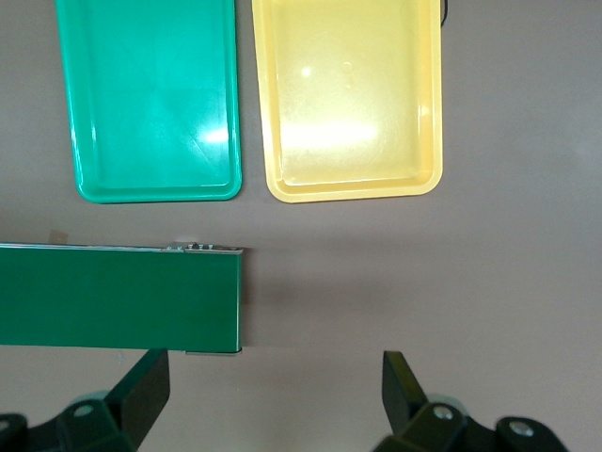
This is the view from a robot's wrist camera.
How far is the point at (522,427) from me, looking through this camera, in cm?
9.5 centimetres
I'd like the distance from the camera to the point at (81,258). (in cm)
51.9 centimetres
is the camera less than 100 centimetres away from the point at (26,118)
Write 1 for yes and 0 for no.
1
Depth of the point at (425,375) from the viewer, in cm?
61.5 centimetres
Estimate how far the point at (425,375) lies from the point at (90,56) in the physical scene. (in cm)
73.8 centimetres
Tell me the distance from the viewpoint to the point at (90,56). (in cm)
54.6 centimetres
